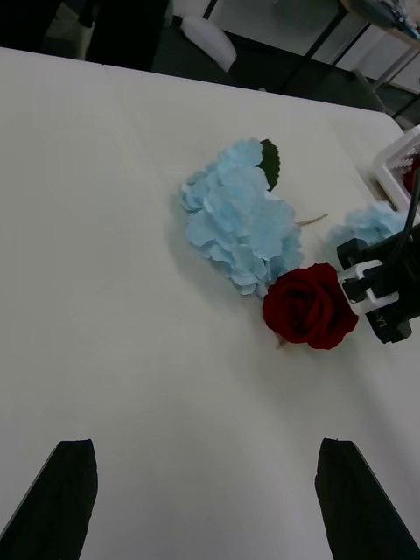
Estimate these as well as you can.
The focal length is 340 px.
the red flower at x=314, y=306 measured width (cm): 8
